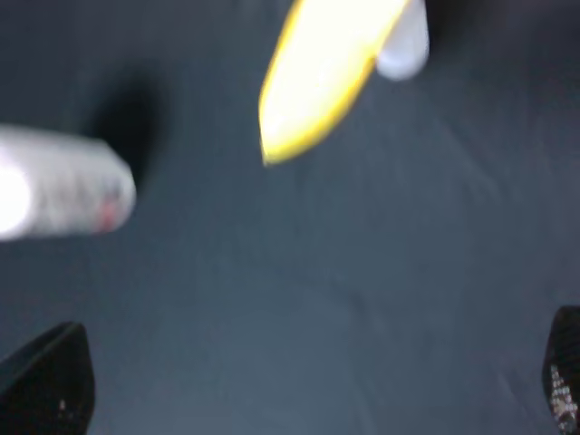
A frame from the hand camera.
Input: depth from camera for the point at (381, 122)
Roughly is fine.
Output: That's 0.36 m.
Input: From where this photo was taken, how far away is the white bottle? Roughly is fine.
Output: Roughly 0.33 m from the viewpoint.
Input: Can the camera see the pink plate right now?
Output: No
